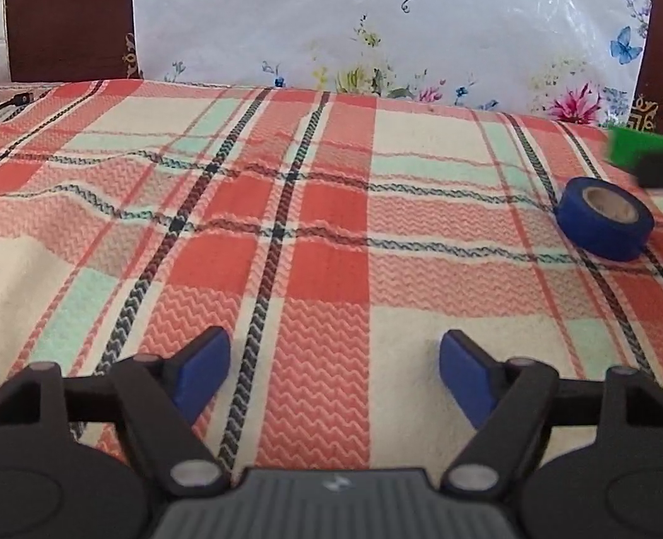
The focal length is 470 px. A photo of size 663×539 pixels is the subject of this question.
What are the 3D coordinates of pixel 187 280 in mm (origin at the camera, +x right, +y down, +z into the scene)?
(-55, 5, 177)

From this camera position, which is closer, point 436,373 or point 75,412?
point 75,412

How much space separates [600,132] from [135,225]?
0.362 m

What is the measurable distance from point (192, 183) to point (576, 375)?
0.194 metres

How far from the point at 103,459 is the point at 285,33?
1.204 feet

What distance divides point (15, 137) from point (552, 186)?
0.354m

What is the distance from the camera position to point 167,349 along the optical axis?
0.151 metres

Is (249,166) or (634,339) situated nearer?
(634,339)

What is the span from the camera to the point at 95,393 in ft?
0.279

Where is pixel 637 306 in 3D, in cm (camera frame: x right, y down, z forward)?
(13.6, 1.9, 17.8)

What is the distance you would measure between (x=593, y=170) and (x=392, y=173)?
0.488 feet

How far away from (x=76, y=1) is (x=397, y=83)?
0.307 meters

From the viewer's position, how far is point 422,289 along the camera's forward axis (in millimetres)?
182

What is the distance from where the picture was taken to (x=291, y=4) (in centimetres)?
33.7

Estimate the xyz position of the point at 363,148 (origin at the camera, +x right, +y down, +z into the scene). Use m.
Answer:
(0.019, -0.071, 0.271)

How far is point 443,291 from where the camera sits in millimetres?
182

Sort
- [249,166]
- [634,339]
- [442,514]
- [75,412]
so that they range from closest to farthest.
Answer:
[442,514], [75,412], [634,339], [249,166]

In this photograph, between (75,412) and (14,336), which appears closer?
(75,412)

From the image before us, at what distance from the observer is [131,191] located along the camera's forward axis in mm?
217

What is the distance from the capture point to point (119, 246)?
7.36 inches

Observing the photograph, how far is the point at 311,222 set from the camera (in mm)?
210

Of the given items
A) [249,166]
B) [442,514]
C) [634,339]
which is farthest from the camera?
[249,166]

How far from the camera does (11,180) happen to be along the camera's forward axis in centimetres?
22.0
